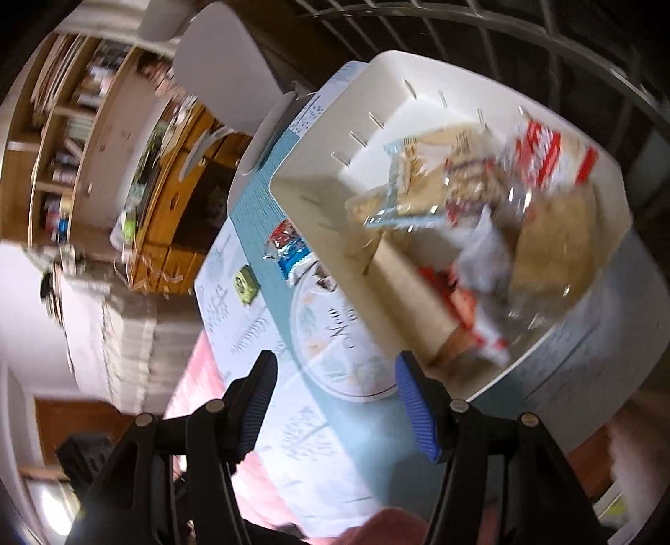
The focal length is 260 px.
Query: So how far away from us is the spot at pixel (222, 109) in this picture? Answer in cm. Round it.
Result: The spot at pixel (222, 109) sits about 68 centimetres away.
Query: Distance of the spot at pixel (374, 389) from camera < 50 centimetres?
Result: Yes
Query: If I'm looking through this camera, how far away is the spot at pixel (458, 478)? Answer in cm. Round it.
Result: Its depth is about 5 centimetres.
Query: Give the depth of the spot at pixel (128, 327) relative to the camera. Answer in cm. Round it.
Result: Depth: 115 centimetres.
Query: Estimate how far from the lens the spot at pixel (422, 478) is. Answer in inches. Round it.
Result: Roughly 9 inches.
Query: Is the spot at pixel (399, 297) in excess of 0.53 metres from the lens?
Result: No
